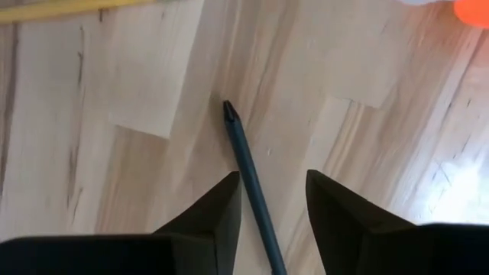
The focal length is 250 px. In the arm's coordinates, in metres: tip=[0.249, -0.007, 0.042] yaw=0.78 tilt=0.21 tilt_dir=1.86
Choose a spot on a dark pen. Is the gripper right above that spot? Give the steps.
Dark pen: at (248, 172)
Spot straight below the gripper: (256, 151)
Gap right in the picture ≈ -0.006 m
Gap up in the picture ≈ -0.012 m
Picture right, in the arm's axes = (cos(yaw), sin(yaw)) = (cos(0.78), sin(0.78)) = (0.711, 0.703)
Picture up, in the arm's axes = (-sin(yaw), cos(yaw)) = (-0.703, 0.711)
Move = gap right · picture right + gap up · picture up = -0.006 · (0.711, 0.703) + (-0.012) · (-0.703, 0.711) = (0.004, -0.013) m
New position = tip + move = (0.249, -0.007) + (0.004, -0.013) = (0.253, -0.020) m
Length of the move = √(0.004² + (-0.013)²) = 0.014 m
Lined up (within 0.02 m)? 0.014 < 0.02, so yes
